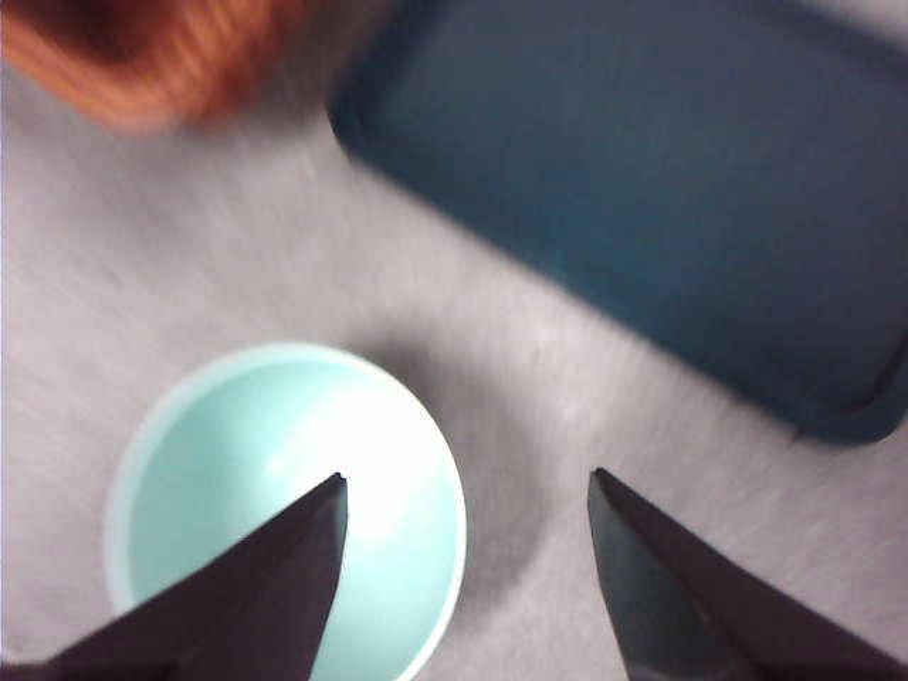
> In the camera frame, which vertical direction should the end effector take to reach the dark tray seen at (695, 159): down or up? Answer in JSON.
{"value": "up"}
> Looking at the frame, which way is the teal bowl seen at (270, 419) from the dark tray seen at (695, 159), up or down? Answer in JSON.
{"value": "down"}
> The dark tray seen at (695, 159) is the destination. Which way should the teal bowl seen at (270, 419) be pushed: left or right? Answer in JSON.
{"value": "right"}
